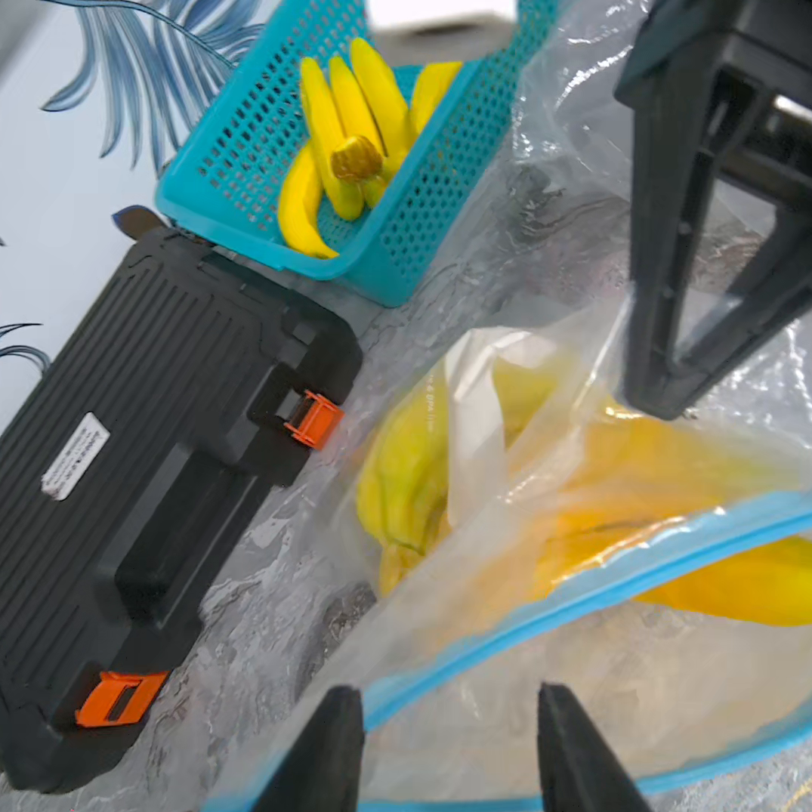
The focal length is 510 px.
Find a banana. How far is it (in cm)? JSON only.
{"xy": [322, 118], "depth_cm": 46.9}
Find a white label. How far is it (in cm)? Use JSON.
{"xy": [91, 436], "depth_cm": 40.8}
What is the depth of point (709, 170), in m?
0.12
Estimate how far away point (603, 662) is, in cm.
28.9
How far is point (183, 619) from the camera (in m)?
0.37
